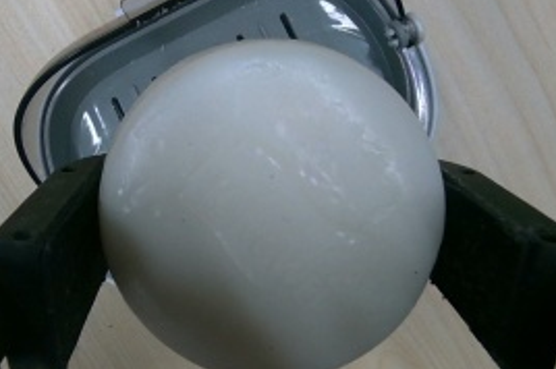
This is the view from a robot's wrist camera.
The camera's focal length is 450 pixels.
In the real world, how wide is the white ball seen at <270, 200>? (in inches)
2.5 in
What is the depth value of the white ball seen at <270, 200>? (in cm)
7.4 cm
